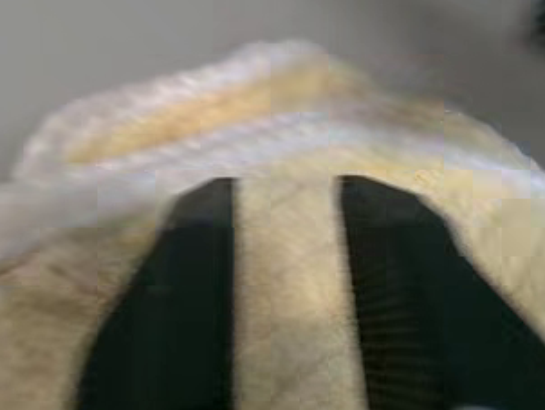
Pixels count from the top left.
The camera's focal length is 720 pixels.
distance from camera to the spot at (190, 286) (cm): 7
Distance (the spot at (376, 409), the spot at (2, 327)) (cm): 6
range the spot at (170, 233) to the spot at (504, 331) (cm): 4
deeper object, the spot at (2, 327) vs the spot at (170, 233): spot at (2, 327)
